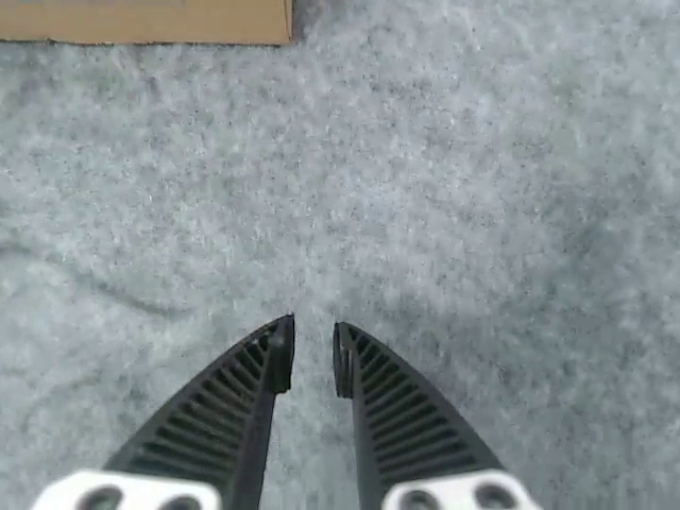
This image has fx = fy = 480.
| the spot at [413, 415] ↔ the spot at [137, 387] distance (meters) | 0.096 |
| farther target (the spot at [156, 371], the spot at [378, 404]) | spot at [156, 371] |
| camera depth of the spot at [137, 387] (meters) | 0.150 |
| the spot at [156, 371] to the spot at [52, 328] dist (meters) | 0.037 |
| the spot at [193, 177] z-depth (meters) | 0.166 |
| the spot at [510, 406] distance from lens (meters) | 0.149 |
